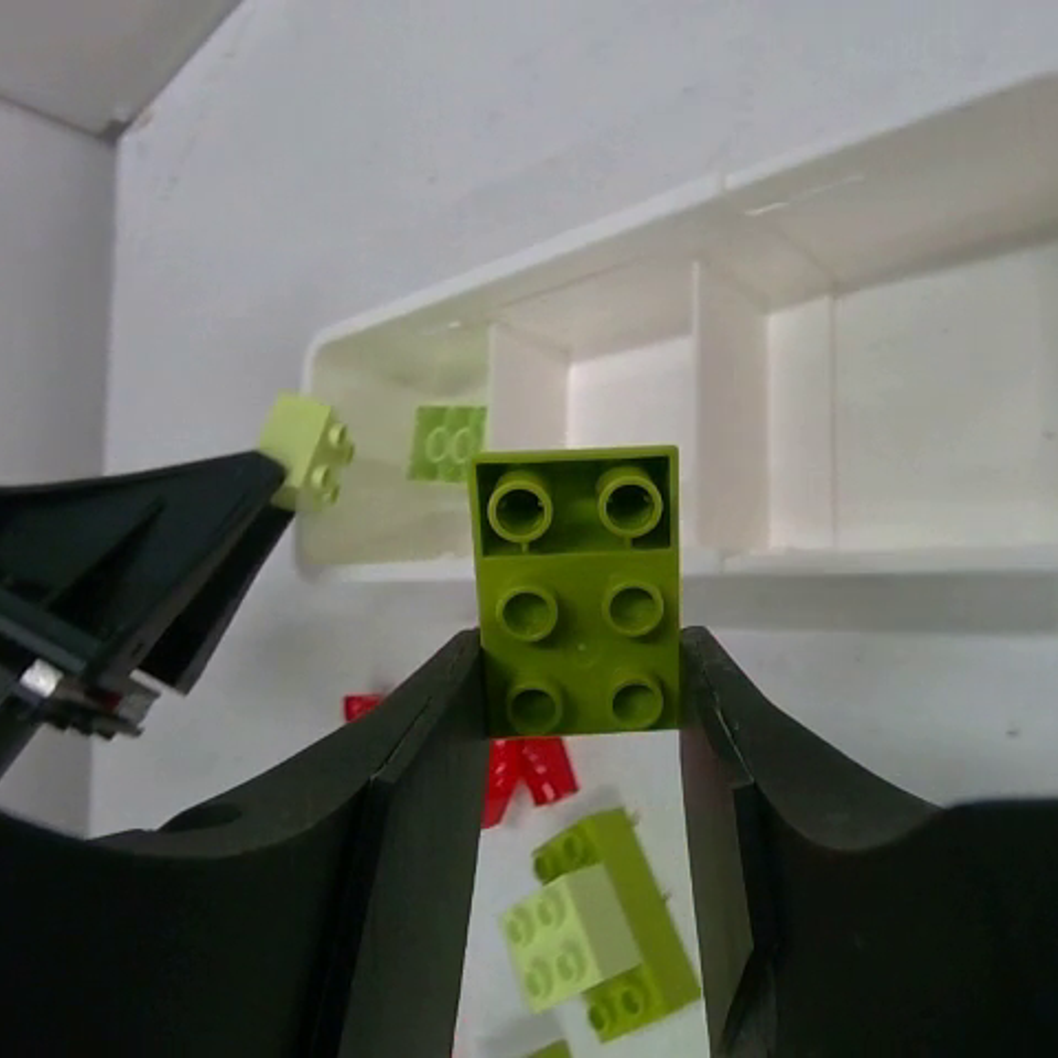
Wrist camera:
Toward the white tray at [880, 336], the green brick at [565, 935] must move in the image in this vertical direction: up.
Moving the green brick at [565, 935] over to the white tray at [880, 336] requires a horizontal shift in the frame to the right.
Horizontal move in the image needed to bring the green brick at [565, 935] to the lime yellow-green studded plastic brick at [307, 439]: left.
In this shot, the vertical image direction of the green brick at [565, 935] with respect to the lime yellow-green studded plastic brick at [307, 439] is down.
